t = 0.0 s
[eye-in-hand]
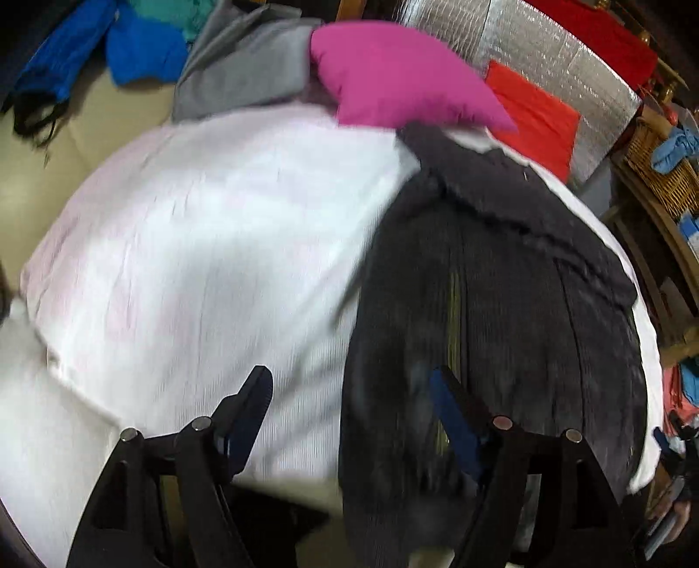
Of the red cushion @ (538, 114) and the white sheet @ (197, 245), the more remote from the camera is the red cushion.
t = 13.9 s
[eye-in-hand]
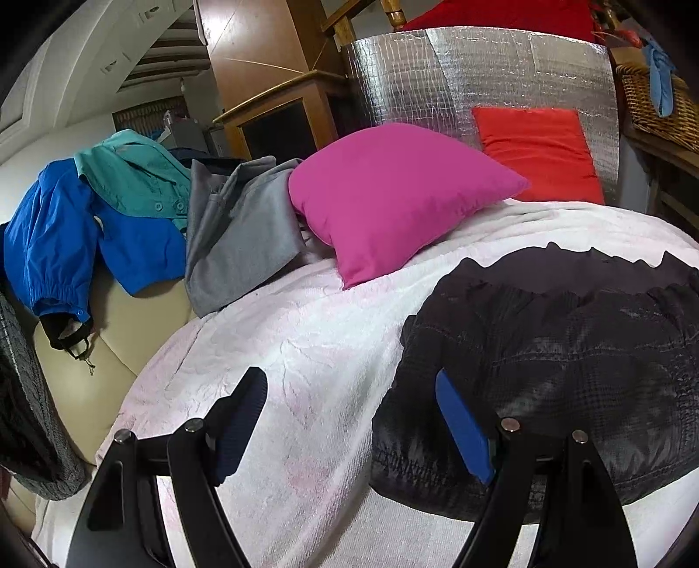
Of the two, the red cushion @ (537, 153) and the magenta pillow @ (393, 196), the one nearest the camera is the magenta pillow.
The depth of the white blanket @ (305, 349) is 33.8 cm.
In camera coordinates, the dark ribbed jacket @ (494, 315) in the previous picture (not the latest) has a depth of 21.8 cm.
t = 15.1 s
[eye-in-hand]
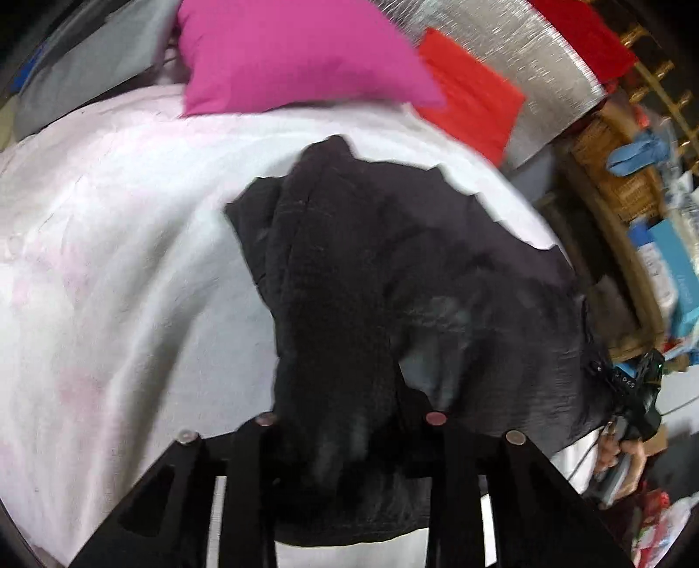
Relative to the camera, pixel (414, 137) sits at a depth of 39.4 cm.
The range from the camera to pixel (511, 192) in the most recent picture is 60.5 cm.
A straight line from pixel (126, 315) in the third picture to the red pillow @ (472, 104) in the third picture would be 88.6 cm long.
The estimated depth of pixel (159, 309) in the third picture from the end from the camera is 18.9 cm.
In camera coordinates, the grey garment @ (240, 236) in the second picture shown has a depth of 52.9 cm.
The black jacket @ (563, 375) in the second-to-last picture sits 15.1 cm from the camera.
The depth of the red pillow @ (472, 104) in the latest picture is 56.9 cm.
